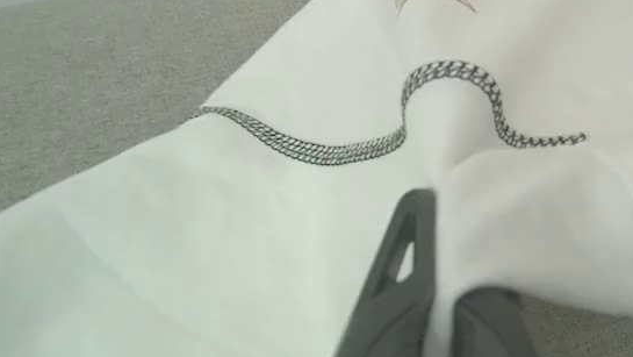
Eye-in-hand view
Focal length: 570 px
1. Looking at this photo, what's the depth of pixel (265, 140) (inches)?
8.5 in.
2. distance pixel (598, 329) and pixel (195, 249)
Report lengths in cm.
12.5 cm.
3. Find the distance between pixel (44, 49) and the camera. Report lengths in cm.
30.2 cm.
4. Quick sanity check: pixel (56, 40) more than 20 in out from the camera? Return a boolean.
False
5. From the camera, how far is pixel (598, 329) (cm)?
16.2 cm.
